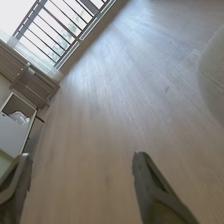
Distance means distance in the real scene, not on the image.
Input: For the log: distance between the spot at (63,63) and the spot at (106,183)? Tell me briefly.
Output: Around 9.2 ft, point to point.
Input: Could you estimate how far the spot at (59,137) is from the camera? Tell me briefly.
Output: Depth: 6.5 ft.
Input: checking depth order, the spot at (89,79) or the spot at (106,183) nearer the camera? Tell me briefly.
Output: The spot at (106,183), it seems.
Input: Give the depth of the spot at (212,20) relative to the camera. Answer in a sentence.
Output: It's 4.1 ft away.
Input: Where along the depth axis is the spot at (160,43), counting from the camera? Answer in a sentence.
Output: Its depth is about 5.2 ft.
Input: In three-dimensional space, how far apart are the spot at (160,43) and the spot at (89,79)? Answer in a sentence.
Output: My estimate is 3.1 ft.
